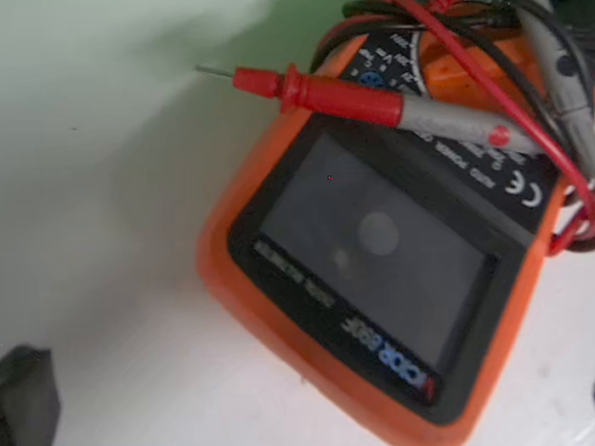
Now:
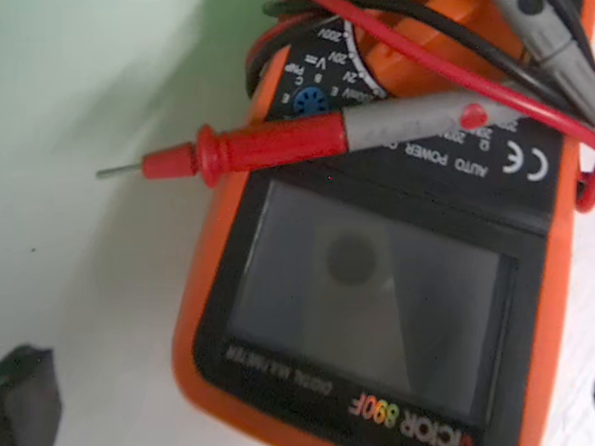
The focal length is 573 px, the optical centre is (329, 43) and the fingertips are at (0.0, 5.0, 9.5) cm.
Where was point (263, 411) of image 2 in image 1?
[270, 300]
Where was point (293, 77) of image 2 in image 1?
[364, 60]
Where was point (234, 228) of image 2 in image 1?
[286, 153]
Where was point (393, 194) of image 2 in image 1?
[417, 175]
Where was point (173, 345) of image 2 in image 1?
[209, 222]
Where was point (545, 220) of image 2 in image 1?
[528, 237]
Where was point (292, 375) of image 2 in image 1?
[304, 282]
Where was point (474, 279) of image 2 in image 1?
[461, 264]
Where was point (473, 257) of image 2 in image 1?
[463, 247]
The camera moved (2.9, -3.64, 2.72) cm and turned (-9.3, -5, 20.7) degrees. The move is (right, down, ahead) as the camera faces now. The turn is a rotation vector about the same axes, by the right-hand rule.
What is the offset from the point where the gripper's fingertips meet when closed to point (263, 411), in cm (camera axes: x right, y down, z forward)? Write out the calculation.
Match in image 1: (270, 300)
Lens distortion: small
With the camera's turn undone = (270, 300) rotated by (9.3, 5, -20.7) degrees = (394, 192)
Disparity in y = 192 − 411 = -219 px
Pixels from centre = 192 − 43 = 149 px
Depth = (focal length × move down − pixels from centre × move ahead) ÷ disparity = (573 × (-3.64) − 149 × 2.72) ÷ (-219) = (-2085.72 − 405.28) ÷ (-219) = -2491 ÷ (-219) = 11.4 cm
Right of the camera ≈ -1.3 cm
Down from the camera ≈ 6.9 cm
Offset = (right, down, depth) − fingertips = (-1.3, 6.9, 11.4) − (0.0, 5.0, 9.5) = (-1.3, 1.9, 1.9) cm
Between the fingers? no
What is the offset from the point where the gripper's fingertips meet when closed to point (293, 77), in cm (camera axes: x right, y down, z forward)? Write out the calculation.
Match in image 1: (364, 60)
Lens distortion: small
With the camera's turn undone = (364, 60) rotated by (9.3, 5, -20.7) degrees = (401, -55)
Disparity in y = -55 − 77 = -132 px
Pixels from centre = -55 − 43 = -98 px
Depth = (focal length × move down − pixels from centre × move ahead) ÷ disparity = (573 × (-3.64) − (-98) × 2.72) ÷ (-132) = (-2085.72 − (-266.56)) ÷ (-132) = -1819.16 ÷ (-132) = 13.8 cm
Right of the camera = (x − centre x) × depth ÷ focal length = (293 − 329) × 13.8 ÷ 573 = -0.9 cm
Down from the camera = (y − centre y) × depth ÷ focal length = (77 − 43) × 13.8 ÷ 573 = 0.8 cm
Offset = (right, down, depth) − fingertips = (-0.9, 0.8, 13.8) − (0.0, 5.0, 9.5) = (-0.9, -4.2, 4.3) cm
Between the fingers? no
